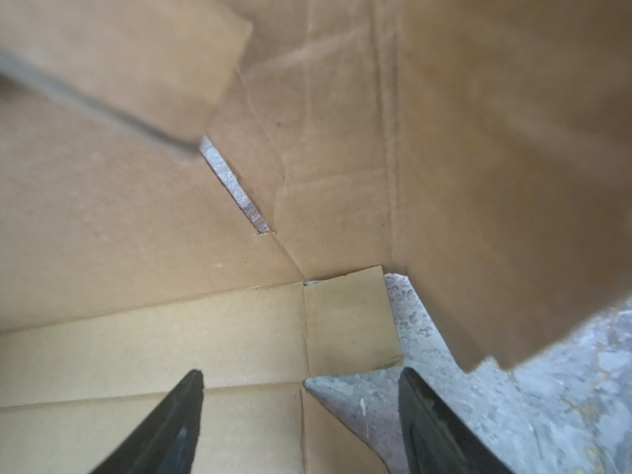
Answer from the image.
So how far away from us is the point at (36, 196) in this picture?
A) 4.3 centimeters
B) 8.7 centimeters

B

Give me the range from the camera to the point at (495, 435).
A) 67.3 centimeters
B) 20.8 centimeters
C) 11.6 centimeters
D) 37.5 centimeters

C

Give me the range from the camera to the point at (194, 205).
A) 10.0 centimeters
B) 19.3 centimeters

A

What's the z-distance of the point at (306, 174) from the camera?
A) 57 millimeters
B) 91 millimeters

B

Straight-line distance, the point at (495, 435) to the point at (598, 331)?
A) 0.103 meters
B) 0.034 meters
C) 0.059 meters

C

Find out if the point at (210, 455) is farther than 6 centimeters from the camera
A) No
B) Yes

B

